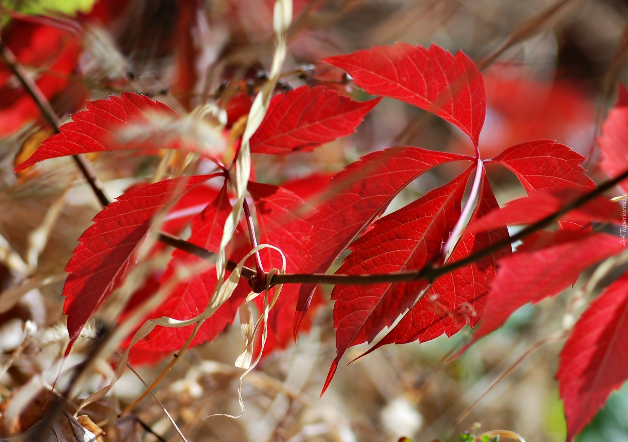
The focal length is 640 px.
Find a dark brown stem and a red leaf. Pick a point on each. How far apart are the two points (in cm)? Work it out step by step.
Dark brown stem: at (201, 253), depth ≈ 19.4 cm
Red leaf: at (392, 256), depth ≈ 19.0 cm
Offset in the image plane ≈ 5.8 cm
Depth offset = 19.4 - 19.0 = 0.4 cm
Distance = √(offset in the image plane² + depth offset²) = √(5.8² + 0.4²) = 5.8 cm
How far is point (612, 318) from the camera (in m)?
0.17
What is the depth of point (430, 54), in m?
0.19
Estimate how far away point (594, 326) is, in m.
0.17
